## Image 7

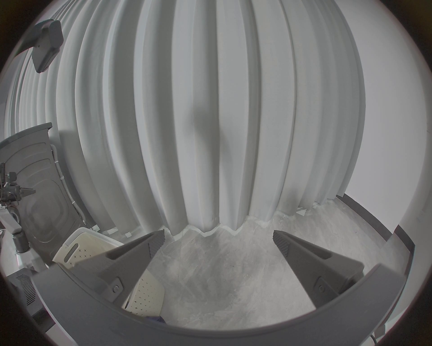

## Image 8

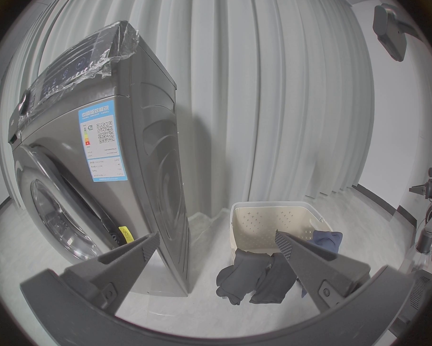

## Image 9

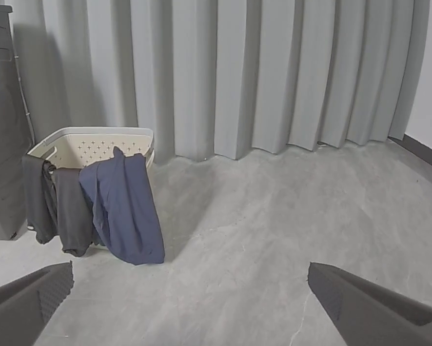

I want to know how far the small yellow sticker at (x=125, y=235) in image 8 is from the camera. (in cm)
19.3 centimeters.

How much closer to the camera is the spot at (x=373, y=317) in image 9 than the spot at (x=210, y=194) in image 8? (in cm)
69.9 centimeters.

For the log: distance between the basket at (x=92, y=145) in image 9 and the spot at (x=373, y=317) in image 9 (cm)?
94.6 centimeters.

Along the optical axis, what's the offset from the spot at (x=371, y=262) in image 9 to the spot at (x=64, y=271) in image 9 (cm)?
-69.5 centimeters.

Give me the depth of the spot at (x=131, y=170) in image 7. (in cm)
50.2 centimeters.

